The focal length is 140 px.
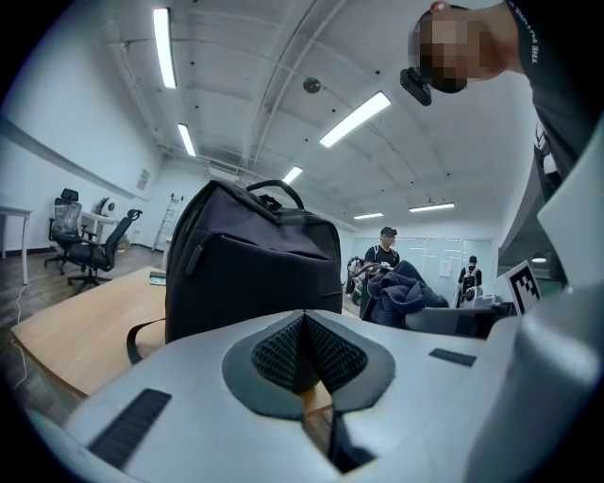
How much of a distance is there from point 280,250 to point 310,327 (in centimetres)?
13.2

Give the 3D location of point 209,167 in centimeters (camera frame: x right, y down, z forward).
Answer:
(-275.3, -217.5, 349.3)

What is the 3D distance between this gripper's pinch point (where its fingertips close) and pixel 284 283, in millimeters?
85

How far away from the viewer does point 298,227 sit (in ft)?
0.968

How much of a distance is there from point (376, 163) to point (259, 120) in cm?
292.3

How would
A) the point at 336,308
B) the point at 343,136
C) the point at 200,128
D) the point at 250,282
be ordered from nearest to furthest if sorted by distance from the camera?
the point at 250,282 < the point at 336,308 < the point at 343,136 < the point at 200,128

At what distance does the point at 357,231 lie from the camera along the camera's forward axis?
245.01 inches

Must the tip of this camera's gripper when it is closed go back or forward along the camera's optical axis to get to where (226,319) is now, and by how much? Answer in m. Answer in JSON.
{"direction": "forward", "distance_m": 0.037}

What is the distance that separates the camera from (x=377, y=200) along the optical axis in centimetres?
485.6

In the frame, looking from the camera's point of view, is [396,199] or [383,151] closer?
[383,151]

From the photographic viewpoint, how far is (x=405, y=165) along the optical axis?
112.59 inches

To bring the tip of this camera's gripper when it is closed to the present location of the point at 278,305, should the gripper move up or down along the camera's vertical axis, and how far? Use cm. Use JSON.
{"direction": "down", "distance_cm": 3.2}

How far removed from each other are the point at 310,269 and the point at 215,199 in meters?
0.188

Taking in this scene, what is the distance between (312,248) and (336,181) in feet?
15.403

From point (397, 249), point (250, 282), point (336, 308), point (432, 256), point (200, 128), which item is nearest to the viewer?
point (250, 282)

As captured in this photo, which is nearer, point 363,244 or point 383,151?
point 383,151

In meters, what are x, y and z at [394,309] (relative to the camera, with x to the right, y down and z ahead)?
(0.096, 0.072, 0.126)

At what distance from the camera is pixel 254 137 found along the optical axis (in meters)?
2.863

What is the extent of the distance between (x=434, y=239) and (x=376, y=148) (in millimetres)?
3418

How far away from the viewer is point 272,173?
4.350 metres

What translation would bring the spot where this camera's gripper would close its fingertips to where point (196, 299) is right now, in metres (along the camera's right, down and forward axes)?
(-0.131, 0.015, 0.027)

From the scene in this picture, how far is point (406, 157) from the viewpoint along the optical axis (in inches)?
101.98

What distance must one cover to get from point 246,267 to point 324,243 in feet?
0.542

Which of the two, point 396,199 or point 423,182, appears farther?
point 396,199

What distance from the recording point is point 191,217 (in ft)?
0.579

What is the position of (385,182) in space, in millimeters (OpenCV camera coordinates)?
(2481, -1756, 3748)

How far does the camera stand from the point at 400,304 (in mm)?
118
